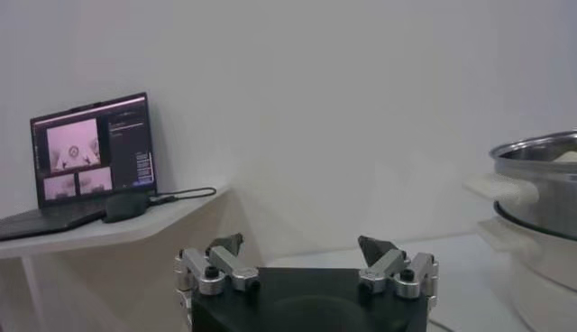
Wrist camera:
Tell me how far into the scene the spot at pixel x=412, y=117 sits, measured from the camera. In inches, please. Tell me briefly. Close to 25.8 inches.
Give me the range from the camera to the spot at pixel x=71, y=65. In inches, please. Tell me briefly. Roughly 31.0 inches.
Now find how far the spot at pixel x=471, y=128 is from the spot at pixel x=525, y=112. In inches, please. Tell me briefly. Around 4.3 inches, point to point.
